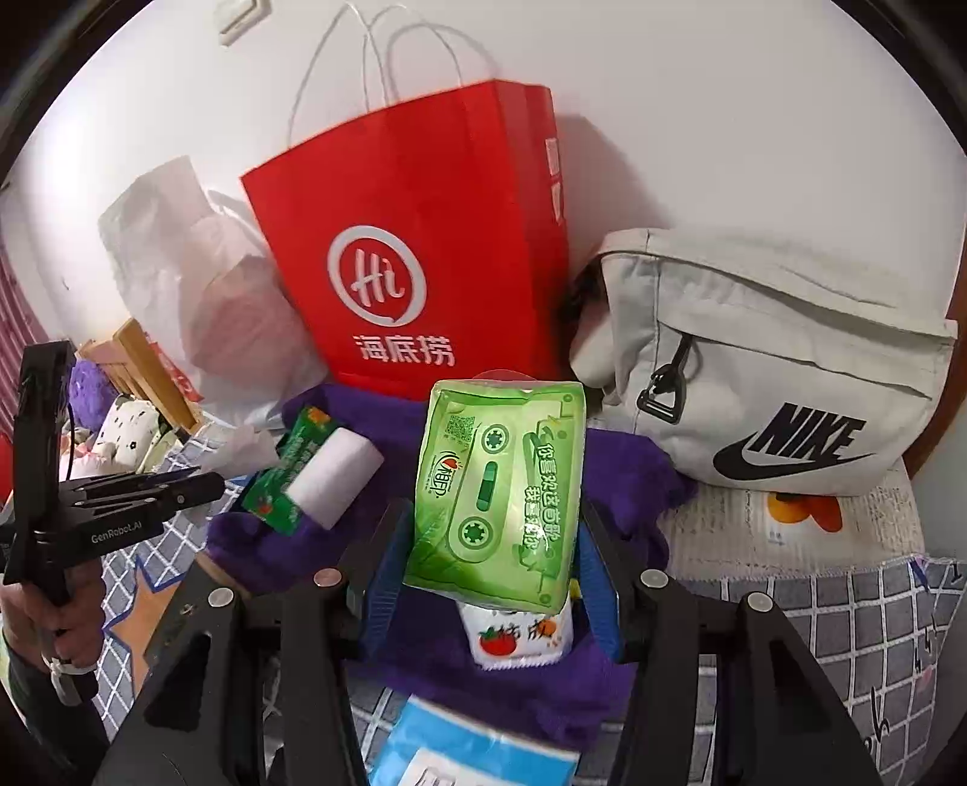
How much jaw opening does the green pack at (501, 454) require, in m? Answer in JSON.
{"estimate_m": 0.049}
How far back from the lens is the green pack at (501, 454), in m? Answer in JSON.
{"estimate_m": 0.111}
